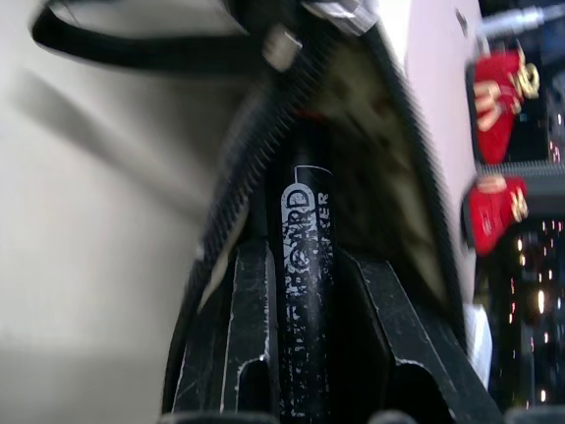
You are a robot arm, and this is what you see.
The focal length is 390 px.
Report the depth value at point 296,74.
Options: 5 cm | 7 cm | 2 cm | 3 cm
7 cm
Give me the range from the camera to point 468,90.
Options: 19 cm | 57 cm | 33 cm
57 cm
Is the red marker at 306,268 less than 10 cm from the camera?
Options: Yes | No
Yes
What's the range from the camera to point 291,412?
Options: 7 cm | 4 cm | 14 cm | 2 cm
7 cm
